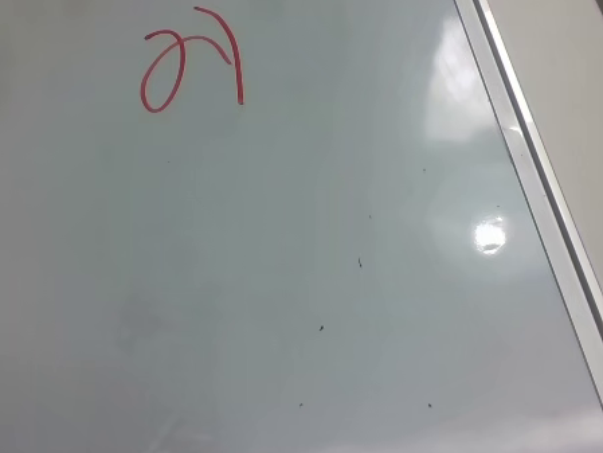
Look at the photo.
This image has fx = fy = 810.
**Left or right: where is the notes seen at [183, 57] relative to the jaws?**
I'm going with left.

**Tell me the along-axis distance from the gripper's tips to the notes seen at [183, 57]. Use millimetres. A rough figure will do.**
Around 352 mm forward.

